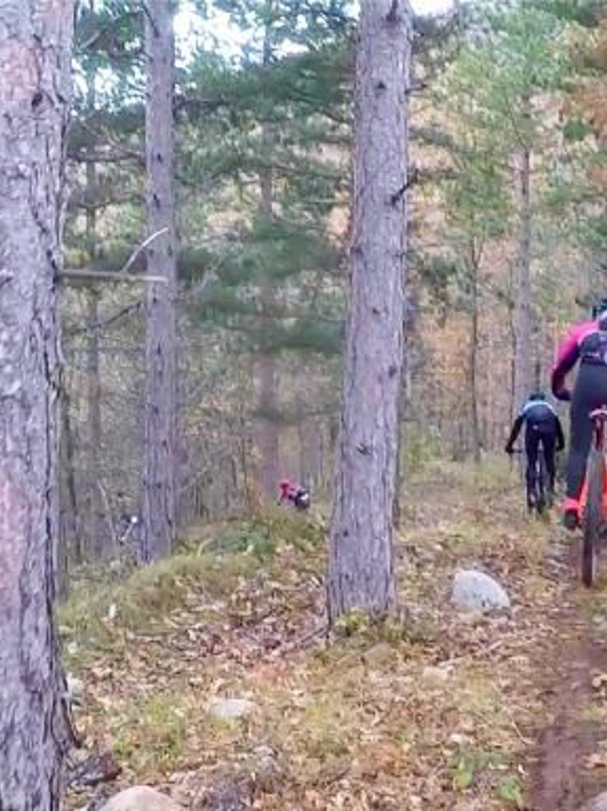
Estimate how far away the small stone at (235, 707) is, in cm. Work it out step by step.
Edges: (209, 709), (254, 709)
Physical size ≈ 24.0 cm
Size in pixels = 254 - 209 = 45 px
Focal length ≈ 1260 px
Distance from the camera = focal length * physical size / size in pixels = 1260 * 24.0 / 45 = 672.0 cm
